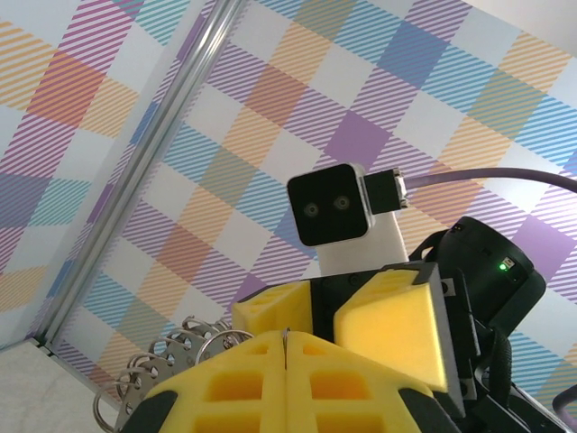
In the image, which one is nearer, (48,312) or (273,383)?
(273,383)

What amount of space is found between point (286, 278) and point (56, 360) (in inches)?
18.86

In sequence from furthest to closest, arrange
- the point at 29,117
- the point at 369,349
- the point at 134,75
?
the point at 134,75 → the point at 29,117 → the point at 369,349

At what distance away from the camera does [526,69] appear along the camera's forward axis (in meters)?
0.58

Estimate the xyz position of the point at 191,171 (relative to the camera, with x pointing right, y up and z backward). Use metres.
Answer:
(-0.179, 0.089, -0.692)

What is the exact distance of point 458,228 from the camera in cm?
24.7

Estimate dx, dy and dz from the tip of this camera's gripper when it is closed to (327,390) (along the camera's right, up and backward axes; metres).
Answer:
(0.008, 0.000, 0.020)

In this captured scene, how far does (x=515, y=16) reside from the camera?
0.58 meters

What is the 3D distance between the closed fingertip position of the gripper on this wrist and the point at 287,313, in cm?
5.6

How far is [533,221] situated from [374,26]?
430 millimetres

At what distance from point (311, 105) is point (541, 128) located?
1.260 ft

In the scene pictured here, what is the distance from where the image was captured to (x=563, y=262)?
1.906ft

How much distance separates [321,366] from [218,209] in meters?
0.63

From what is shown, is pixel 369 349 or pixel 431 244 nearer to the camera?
pixel 369 349

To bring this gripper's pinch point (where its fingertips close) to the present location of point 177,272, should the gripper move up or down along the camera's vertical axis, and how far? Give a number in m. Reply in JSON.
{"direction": "down", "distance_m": 0.075}

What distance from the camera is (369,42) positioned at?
24.47 inches

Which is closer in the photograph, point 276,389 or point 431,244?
point 276,389

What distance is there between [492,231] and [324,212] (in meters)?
0.12

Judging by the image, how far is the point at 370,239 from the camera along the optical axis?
0.20 metres

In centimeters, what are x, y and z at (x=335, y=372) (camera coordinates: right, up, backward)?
(1.1, -3.1, -7.2)

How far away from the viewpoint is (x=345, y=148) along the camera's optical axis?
637mm

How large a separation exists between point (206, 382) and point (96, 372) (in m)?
0.83

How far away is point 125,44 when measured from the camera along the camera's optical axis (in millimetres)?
517

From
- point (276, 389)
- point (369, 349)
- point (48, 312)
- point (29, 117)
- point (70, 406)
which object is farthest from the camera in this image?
point (48, 312)

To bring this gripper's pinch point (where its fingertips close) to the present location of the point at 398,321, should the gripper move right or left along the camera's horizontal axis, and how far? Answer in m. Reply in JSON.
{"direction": "right", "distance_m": 0.035}

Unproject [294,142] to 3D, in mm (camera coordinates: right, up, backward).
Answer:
(20, 138, -654)

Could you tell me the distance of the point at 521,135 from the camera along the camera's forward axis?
58.3cm
